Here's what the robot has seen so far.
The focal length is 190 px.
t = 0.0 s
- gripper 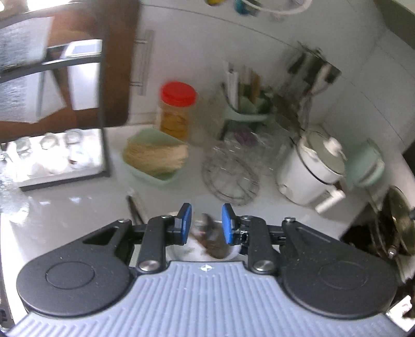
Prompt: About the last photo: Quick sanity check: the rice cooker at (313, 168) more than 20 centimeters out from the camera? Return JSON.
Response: {"answer": true}

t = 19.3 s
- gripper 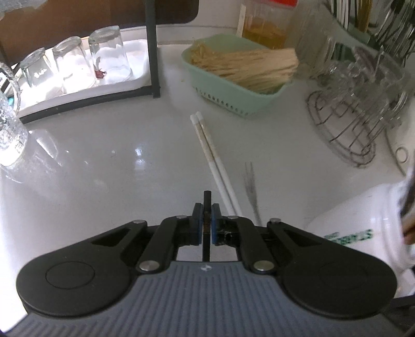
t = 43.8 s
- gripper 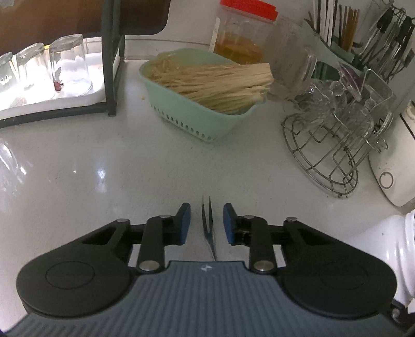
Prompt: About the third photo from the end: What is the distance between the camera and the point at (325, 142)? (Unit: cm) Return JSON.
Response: {"answer_cm": 49.0}

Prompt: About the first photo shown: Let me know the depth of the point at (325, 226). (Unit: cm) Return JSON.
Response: {"answer_cm": 55.6}

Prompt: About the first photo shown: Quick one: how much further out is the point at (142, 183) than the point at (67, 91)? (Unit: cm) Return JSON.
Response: {"answer_cm": 20.7}

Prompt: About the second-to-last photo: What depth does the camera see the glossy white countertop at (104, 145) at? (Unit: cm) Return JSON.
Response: {"answer_cm": 22.0}

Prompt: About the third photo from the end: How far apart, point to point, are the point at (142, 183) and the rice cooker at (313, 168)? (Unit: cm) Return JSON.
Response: {"answer_cm": 44.3}

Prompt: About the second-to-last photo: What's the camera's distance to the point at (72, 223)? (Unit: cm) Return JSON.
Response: {"answer_cm": 16.9}

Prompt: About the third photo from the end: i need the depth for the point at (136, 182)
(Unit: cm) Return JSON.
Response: {"answer_cm": 44.9}

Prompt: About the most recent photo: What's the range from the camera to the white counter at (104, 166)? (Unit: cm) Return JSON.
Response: {"answer_cm": 18.5}

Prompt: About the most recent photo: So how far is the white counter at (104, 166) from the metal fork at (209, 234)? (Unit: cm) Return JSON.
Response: {"answer_cm": 12.7}

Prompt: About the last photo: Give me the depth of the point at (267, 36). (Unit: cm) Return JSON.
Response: {"answer_cm": 25.5}

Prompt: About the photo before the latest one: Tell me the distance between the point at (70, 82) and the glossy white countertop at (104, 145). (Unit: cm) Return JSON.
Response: {"answer_cm": 15.4}

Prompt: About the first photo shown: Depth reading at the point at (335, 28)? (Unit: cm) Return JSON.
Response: {"answer_cm": 47.9}

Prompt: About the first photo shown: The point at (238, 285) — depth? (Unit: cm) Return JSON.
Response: {"answer_cm": 5.1}

